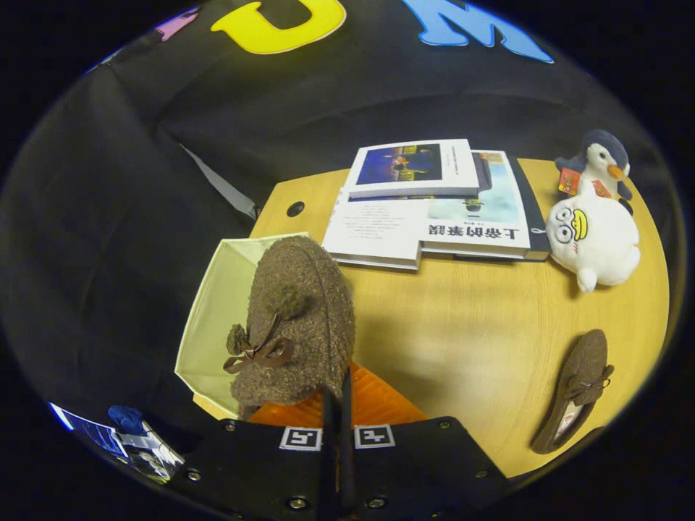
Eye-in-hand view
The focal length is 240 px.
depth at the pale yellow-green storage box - 35.4 centimetres
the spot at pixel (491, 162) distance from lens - 35.4 centimetres
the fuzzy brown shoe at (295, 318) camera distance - 12.1 centimetres
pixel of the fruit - not visible
